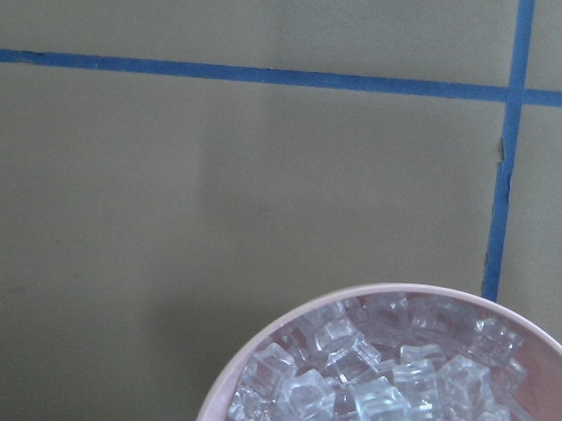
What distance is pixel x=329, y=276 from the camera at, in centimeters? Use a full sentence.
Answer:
Pixel x=329, y=276 lies at roughly 28.4 cm from the camera.
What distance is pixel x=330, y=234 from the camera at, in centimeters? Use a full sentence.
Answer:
Pixel x=330, y=234 lies at roughly 28.3 cm from the camera.
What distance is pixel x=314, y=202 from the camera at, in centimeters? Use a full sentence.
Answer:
Pixel x=314, y=202 lies at roughly 28.4 cm from the camera.
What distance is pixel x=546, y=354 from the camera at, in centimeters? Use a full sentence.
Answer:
Pixel x=546, y=354 lies at roughly 19.0 cm from the camera.
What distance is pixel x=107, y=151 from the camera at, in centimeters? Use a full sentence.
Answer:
Pixel x=107, y=151 lies at roughly 29.5 cm from the camera.
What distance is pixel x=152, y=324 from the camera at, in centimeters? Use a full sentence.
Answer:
Pixel x=152, y=324 lies at roughly 29.6 cm from the camera.
